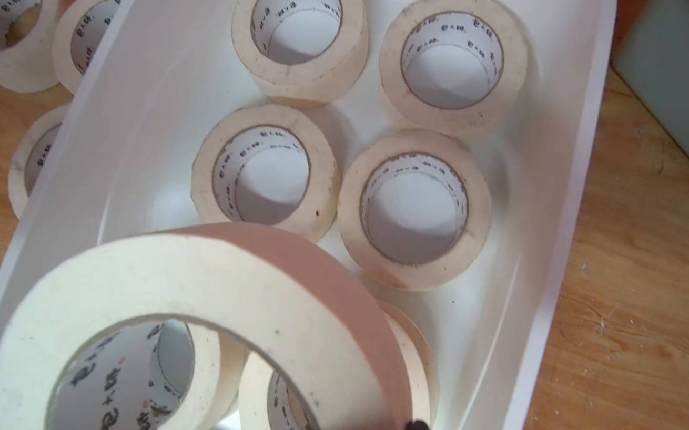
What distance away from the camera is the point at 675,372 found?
24.4 cm

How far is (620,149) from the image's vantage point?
0.944ft

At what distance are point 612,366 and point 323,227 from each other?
24.7 centimetres

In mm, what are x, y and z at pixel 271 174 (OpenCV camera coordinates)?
(-64, -33, 326)

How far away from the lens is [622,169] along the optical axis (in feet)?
0.931

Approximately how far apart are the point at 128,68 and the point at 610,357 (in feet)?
1.408

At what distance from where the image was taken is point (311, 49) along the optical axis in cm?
34.1

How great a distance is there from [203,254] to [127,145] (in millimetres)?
276

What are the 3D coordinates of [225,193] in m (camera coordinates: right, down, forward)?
(-0.098, -0.016, 0.305)

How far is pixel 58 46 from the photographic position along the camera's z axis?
35.8cm

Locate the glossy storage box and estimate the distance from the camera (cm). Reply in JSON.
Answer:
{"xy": [578, 163], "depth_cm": 19.9}

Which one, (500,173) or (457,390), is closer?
(457,390)

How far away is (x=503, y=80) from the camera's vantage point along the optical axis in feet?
0.904

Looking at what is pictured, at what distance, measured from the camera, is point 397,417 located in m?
0.073

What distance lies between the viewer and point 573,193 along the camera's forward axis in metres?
0.195

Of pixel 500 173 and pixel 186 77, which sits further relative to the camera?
pixel 186 77

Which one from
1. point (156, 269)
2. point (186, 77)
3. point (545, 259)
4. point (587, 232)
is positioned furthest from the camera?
point (186, 77)

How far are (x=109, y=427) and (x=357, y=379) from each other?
0.280 ft
